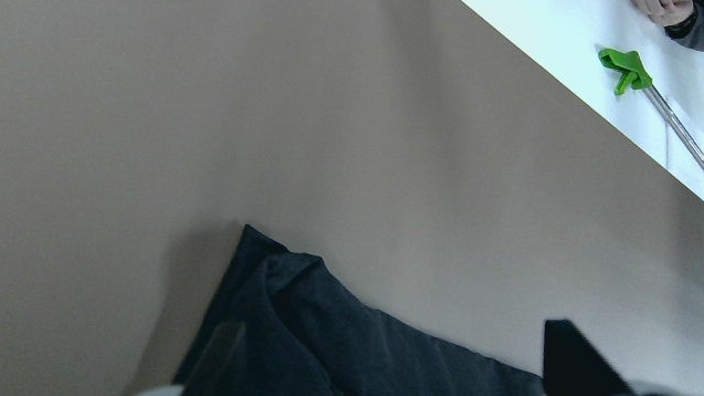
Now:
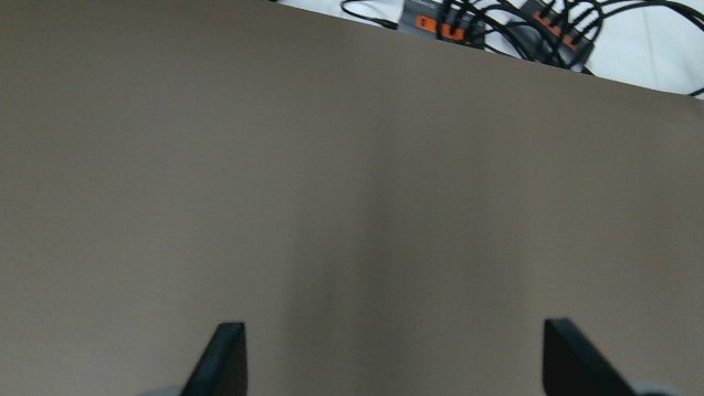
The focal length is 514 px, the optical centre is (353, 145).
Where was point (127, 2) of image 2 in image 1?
out of view
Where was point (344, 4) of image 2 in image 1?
out of view
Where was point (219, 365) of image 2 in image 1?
on the gripper
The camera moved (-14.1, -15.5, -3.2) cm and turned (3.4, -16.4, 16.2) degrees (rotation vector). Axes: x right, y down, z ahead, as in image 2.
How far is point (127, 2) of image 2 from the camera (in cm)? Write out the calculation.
Same point in image 1: out of view, so can't triangulate
Estimated depth ≈ 47.9 cm
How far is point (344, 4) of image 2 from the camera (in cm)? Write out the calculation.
Same point in image 1: out of view, so can't triangulate
Estimated depth ≈ 60.4 cm
